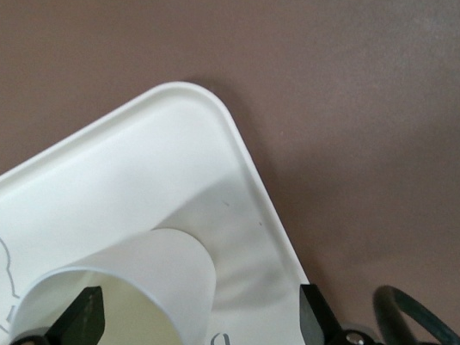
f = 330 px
Where in the image can you see the cup? Format: JSON
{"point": [160, 271]}
Find the tray. Give the pixel, then the depth in cm. Format: JSON
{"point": [144, 159], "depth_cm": 20.0}
